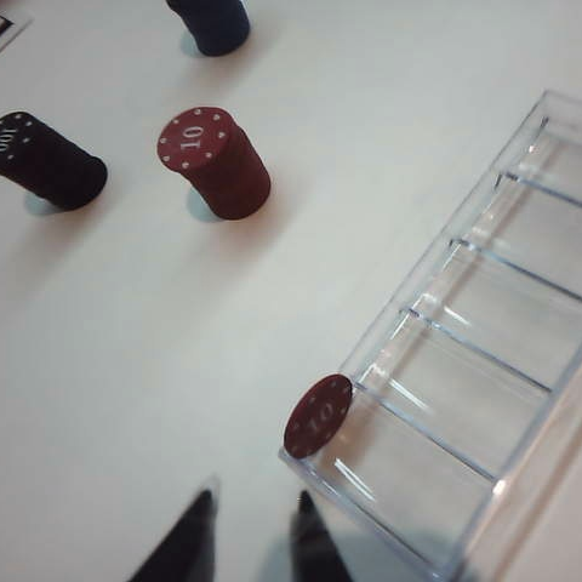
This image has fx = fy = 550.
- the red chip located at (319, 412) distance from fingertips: 13cm
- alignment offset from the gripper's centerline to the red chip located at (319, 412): right: 1cm, then down: 7cm
